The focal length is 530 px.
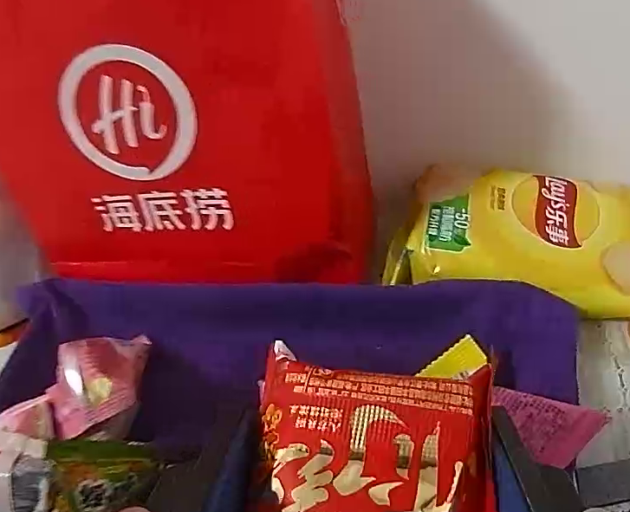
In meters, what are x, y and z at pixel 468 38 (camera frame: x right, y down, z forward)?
(0.100, -0.148, 0.328)

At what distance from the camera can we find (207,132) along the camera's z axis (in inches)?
10.61

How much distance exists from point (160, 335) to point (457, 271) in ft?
0.65

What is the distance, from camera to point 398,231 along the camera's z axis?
347 mm

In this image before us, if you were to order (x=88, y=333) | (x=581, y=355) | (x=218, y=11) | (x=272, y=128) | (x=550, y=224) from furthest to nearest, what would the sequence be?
(x=88, y=333) → (x=550, y=224) → (x=581, y=355) → (x=272, y=128) → (x=218, y=11)

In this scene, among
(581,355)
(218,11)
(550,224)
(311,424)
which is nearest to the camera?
(311,424)

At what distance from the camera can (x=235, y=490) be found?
3.69 inches

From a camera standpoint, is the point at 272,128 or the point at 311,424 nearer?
the point at 311,424

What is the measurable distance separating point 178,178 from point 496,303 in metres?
0.19

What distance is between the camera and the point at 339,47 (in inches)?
10.73

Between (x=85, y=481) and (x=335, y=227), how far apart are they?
0.19 meters

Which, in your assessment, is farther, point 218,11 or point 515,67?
point 515,67

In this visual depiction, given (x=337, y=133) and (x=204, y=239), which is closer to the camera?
(x=337, y=133)

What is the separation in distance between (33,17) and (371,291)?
24.8cm

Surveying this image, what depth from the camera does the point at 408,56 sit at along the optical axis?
0.34m

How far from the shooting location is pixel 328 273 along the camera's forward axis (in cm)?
31.9

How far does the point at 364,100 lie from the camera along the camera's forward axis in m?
0.37

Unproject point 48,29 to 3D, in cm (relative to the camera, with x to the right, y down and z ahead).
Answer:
(-14.3, -12.0, 23.9)

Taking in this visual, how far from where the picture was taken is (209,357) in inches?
13.01

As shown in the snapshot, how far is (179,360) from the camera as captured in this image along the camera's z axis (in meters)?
0.33

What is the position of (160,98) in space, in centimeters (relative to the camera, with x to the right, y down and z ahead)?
(-8.1, -8.2, 26.1)

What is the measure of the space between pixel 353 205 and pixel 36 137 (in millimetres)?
201

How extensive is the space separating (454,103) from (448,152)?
0.04m
